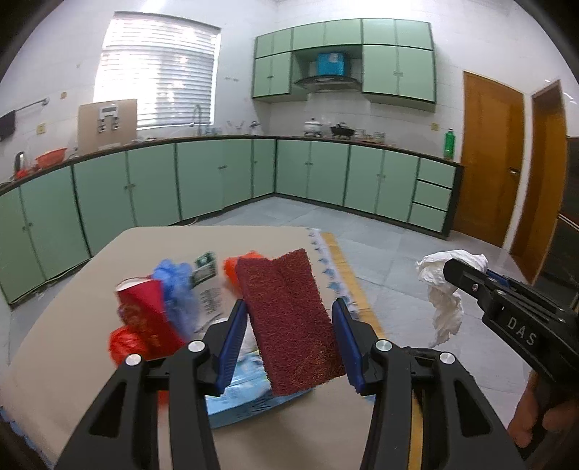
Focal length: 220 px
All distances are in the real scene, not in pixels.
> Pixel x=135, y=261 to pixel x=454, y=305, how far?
about 0.49 metres
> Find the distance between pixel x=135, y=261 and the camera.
about 0.36 metres
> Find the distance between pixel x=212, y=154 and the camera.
about 1.81 metres
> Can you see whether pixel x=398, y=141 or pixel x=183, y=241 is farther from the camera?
pixel x=398, y=141
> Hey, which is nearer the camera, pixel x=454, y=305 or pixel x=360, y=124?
pixel x=454, y=305
